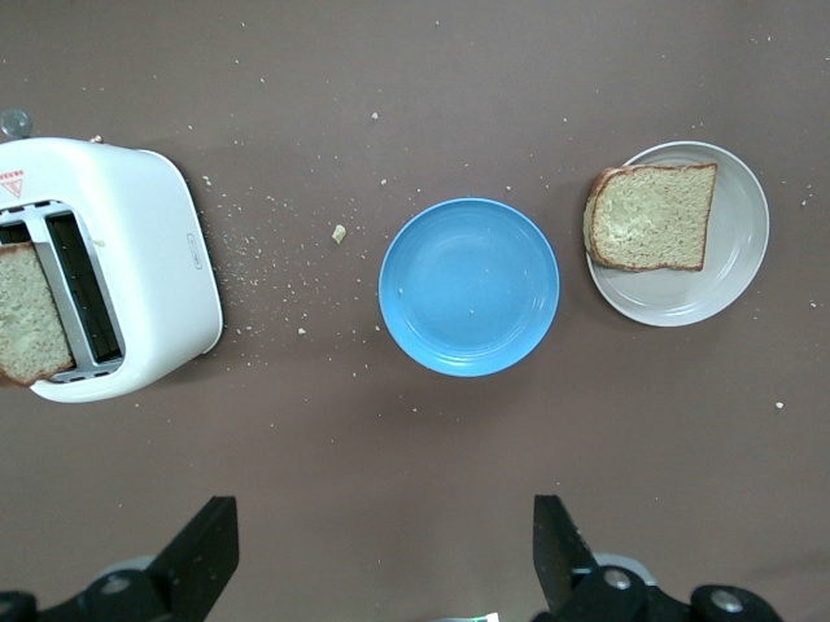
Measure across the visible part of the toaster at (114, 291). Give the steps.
Real size ≈ 21.0 cm
Edge pixels: (82, 141), (135, 389)
Size in pixels = √((135 - 82)² + (389 - 141)²) = 254 px
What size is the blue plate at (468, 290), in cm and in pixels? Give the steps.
Real size ≈ 19.6 cm
Edge pixels: (379, 287), (558, 287)
Size in pixels = 558 - 379 = 179 px
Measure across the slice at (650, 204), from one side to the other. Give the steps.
Real size ≈ 10.7 cm
Edge pixels: (650, 165), (650, 268)
Size in pixels = 268 - 165 = 103 px
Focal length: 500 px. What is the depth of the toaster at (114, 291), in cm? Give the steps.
Distance = focal length · real size / size in pixels = 500 · 21.0 / 254 = 41.3 cm
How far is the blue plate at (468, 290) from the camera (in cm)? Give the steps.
Distance = focal length · real size / size in pixels = 500 · 19.6 / 179 = 54.7 cm
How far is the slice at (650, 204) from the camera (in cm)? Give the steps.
Distance = focal length · real size / size in pixels = 500 · 10.7 / 103 = 51.9 cm
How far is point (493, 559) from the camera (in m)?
0.648
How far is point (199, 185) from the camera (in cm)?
55.0
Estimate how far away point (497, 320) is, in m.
0.574
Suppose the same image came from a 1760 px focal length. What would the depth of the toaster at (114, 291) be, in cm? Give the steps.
Distance = focal length · real size / size in pixels = 1760 · 21.0 / 254 = 145.5 cm
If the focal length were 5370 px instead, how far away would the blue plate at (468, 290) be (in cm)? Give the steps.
Distance = focal length · real size / size in pixels = 5370 · 19.6 / 179 = 588.0 cm
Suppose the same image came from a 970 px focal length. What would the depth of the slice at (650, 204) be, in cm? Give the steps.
Distance = focal length · real size / size in pixels = 970 · 10.7 / 103 = 100.8 cm
